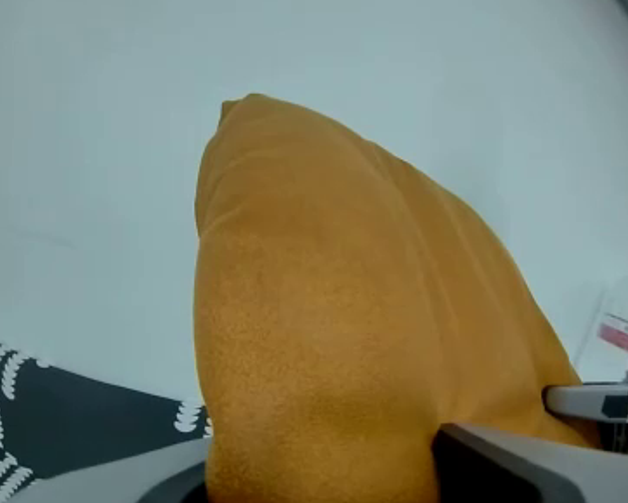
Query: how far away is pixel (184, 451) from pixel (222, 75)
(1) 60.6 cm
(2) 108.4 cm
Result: (1)
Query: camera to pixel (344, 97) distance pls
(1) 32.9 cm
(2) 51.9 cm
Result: (2)
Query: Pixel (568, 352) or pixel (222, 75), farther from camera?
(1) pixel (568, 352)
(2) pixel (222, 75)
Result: (1)
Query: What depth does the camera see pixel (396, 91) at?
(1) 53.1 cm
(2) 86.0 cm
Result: (1)
